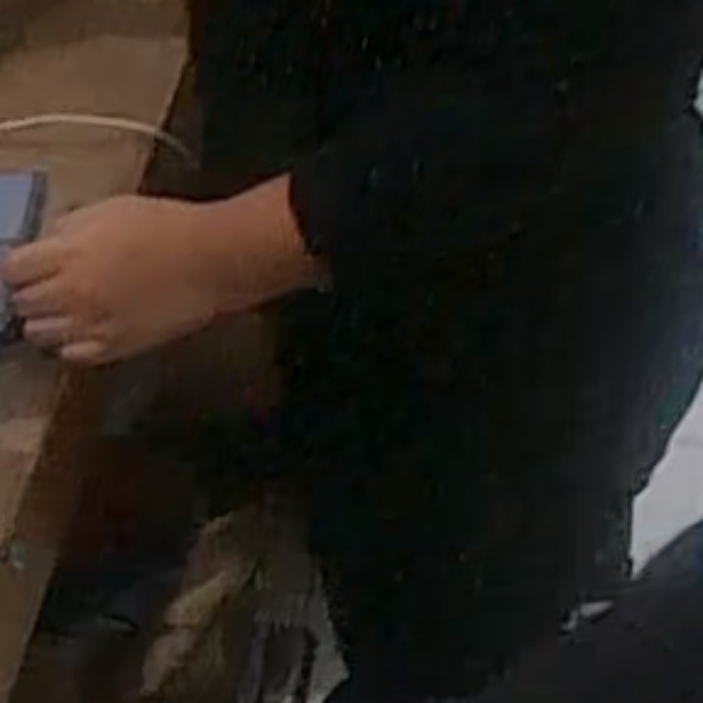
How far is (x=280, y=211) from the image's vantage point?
645 mm

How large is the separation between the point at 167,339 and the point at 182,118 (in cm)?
16.7

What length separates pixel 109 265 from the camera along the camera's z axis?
2.142 ft

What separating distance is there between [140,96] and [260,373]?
286mm

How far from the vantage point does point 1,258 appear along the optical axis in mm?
674

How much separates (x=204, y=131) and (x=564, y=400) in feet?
0.808

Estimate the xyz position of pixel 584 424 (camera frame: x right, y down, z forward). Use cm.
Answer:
(11.8, 3.8, 73.5)

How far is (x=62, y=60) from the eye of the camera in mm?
879

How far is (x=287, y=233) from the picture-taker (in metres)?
0.652

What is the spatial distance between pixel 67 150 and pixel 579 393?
12.77 inches

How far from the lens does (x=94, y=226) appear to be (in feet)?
2.148

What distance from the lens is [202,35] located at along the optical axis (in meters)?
0.738

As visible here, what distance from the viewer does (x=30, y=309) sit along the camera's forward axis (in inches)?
26.27

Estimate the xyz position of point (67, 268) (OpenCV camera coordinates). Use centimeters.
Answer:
(-13.4, -3.9, 65.6)

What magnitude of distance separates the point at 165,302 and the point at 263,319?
0.160 feet

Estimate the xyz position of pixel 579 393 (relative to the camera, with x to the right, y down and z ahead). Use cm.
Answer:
(11.3, 2.1, 72.4)

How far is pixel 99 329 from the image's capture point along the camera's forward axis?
0.661 metres
